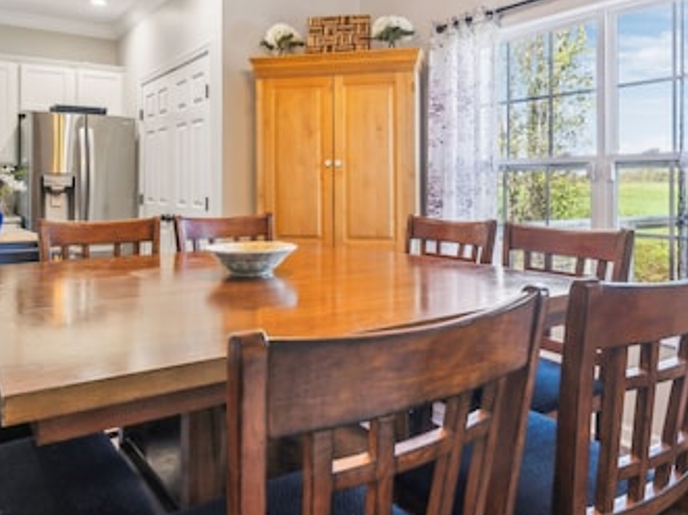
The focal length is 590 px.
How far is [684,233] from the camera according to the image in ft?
8.22

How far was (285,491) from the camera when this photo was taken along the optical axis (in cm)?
109

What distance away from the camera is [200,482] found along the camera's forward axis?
1.27 meters

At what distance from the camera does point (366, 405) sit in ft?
2.12

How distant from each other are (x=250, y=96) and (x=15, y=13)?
9.43 ft

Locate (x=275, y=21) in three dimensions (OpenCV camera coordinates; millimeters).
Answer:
(-453, -1547, 3715)

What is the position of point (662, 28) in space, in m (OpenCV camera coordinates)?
(1.40, -1.02, 2.56)

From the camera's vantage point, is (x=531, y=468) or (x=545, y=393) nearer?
(x=531, y=468)

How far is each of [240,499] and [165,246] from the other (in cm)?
399

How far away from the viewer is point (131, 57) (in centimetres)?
514

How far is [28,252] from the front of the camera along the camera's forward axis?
291 centimetres

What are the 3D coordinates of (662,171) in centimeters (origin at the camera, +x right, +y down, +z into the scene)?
(139, -39, 262)

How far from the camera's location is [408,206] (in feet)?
11.2

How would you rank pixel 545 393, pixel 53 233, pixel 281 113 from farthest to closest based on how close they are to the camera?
pixel 281 113 → pixel 53 233 → pixel 545 393

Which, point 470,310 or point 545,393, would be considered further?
point 545,393

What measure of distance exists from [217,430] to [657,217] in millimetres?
2216

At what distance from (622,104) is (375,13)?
6.21ft

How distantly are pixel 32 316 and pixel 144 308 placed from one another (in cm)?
21

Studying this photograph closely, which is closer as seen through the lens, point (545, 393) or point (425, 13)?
point (545, 393)

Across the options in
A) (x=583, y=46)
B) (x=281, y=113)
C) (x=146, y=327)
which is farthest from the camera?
(x=281, y=113)

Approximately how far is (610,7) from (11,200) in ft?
16.0

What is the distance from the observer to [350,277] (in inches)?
66.8

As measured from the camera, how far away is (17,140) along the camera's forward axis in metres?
4.91
